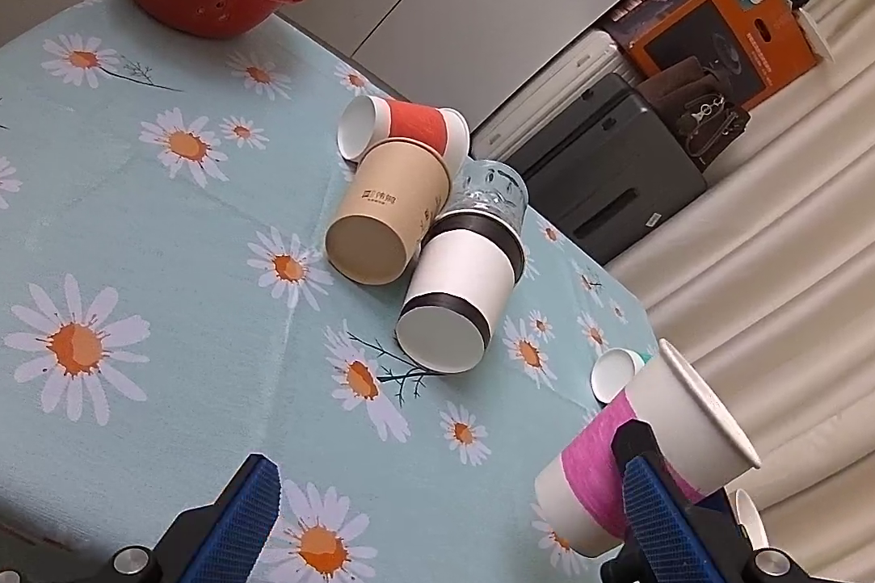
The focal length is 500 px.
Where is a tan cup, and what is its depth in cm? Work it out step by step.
Location: (396, 195)
Endpoints: (347, 189), (426, 233)
Size in the image = sqrt((426 - 347)^2 + (233 - 189)^2) = 90 px
Physical size ≈ 5.5 cm
Distance = focal length * physical size / size in the image = 500 * 5.5 / 90 = 30.6 cm
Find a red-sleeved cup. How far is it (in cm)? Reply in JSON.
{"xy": [369, 118], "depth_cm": 35.1}
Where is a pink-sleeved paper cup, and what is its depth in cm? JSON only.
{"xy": [705, 446], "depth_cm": 17.3}
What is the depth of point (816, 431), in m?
0.768
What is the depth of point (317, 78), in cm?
41.8
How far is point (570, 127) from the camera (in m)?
1.317
